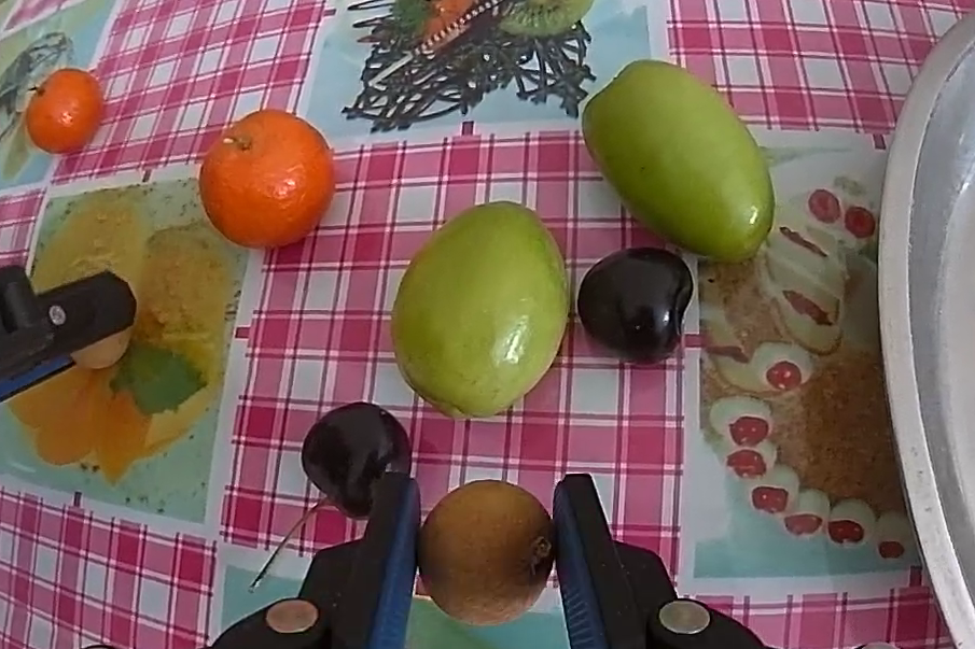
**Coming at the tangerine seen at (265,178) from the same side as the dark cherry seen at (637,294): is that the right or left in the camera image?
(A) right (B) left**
A

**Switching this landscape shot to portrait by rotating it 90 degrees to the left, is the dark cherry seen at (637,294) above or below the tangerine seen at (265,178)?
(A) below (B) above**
B

